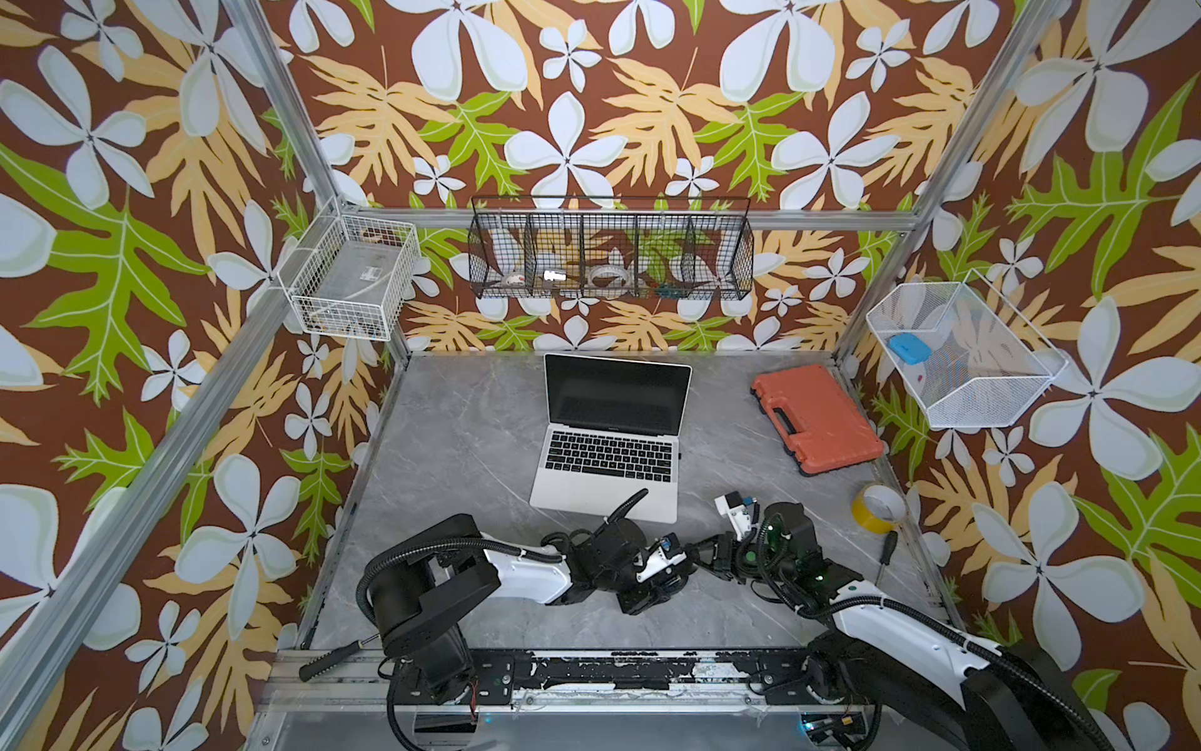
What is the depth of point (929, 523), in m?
0.936
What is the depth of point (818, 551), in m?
0.676
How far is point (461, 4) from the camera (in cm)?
68.9
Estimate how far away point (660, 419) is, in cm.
108.4
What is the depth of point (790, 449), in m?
1.005
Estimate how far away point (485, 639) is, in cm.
80.2
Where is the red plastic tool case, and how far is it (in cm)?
(817, 424), 102.3 cm
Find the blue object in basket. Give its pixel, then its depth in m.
(909, 348), 0.871 m
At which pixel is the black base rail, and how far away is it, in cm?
(558, 678), 76.4 cm
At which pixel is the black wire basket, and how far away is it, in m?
(531, 247), 0.983 m
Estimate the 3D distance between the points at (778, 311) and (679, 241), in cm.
35.5
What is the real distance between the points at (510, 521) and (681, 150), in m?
0.789
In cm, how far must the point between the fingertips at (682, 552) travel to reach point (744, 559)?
12.2
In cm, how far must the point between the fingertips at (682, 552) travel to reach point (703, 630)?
14.2
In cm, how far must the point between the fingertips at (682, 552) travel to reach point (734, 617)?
15.3
